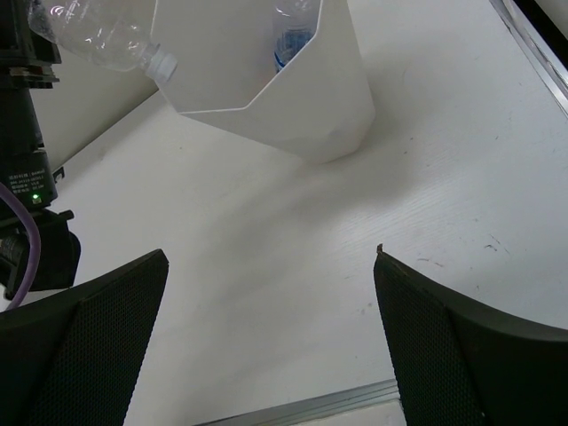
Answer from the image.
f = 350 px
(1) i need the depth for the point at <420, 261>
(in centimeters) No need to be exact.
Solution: 50 cm.
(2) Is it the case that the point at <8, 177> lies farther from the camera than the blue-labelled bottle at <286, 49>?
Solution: No.
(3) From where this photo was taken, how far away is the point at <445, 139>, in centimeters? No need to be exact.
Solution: 50 cm.
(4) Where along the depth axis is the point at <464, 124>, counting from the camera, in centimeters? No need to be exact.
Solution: 49 cm.
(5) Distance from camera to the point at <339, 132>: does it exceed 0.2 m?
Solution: Yes.
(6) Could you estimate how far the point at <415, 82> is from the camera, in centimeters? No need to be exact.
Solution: 53 cm.
